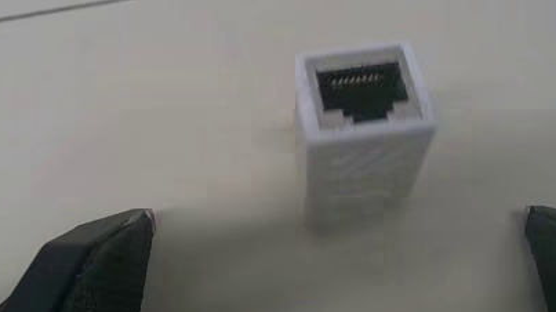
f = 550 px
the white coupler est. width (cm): 2.1
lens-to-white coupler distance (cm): 8.3
